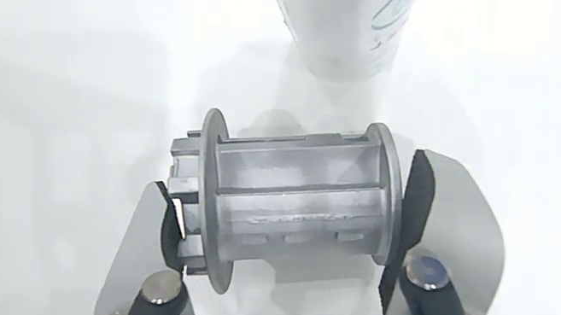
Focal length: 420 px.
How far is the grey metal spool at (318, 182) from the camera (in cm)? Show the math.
Real span ≈ 5.9 cm
Opposite edges: (178, 207), (400, 168)
Span in pixels = √((400 − 178)² + (207 − 168)²) = 225 px
Distance = focal length × real span / span in pixels = 420 × 5.9 / 225 = 11.0 cm
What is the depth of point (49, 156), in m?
0.18
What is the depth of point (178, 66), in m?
0.17
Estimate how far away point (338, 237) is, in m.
0.11
